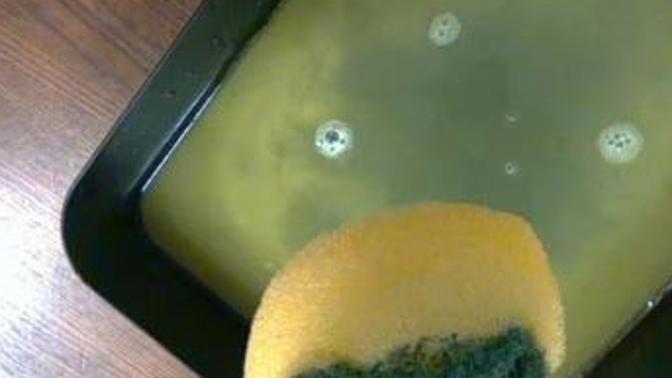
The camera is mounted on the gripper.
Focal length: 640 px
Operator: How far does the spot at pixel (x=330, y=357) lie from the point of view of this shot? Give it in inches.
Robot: The camera is 3 in from the spot at pixel (x=330, y=357).
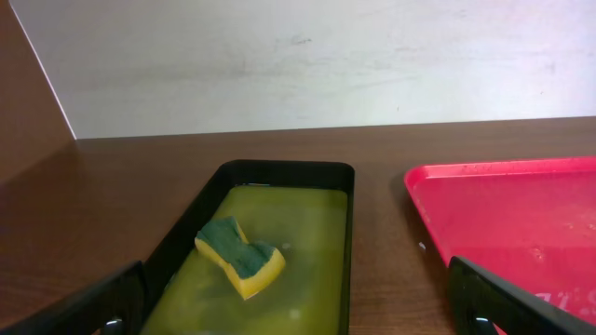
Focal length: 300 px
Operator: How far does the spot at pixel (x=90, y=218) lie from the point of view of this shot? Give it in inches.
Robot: The camera is 16 in from the spot at pixel (x=90, y=218).
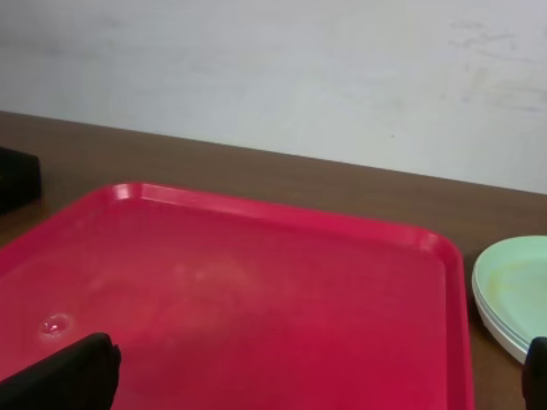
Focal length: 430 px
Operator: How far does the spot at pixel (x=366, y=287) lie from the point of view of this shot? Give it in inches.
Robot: The camera is 15 in from the spot at pixel (x=366, y=287).
